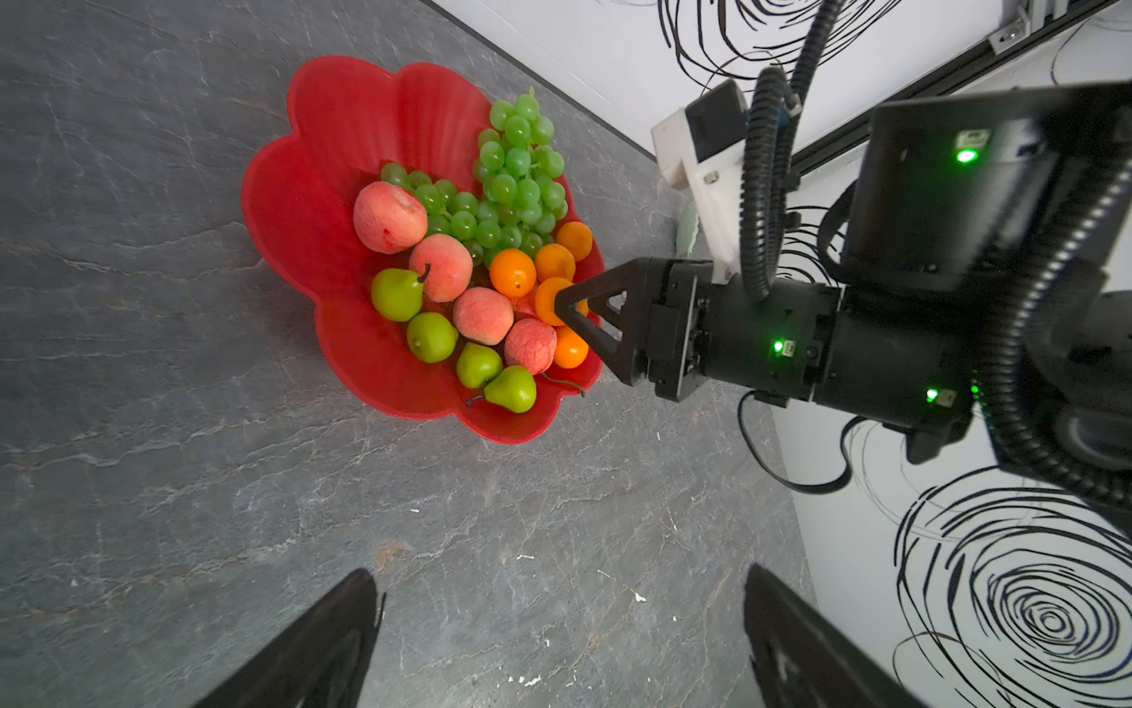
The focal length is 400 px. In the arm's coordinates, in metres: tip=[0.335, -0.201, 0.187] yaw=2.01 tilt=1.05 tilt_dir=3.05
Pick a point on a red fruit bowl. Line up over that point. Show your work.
Red fruit bowl: at (367, 116)
Where the gripper would land: (348, 551)
Error right in the image ≈ -0.043 m (measured in the arm's xy plane; from this camera angle, the point appears right of the landing spot)
Error up in the image ≈ 0.241 m
Image right, in the arm's axes = (cos(yaw), sin(yaw)) = (cos(2.01), sin(2.01)) = (-0.425, 0.905)
Image up, in the arm's axes = (-sin(yaw), cos(yaw)) = (-0.905, -0.425)
Move = error right × image right + error up × image up = -0.043 × (-0.425, 0.905) + 0.241 × (-0.905, -0.425) = (-0.200, -0.141) m
Goal = tip + move = (0.335, -0.201) + (-0.200, -0.141) = (0.135, -0.342) m
Distance to move = √((-0.200)² + (-0.141)²) = 0.245 m
Lined up to begin with (within 0.02 m)? 0.245 ≥ 0.02, so no
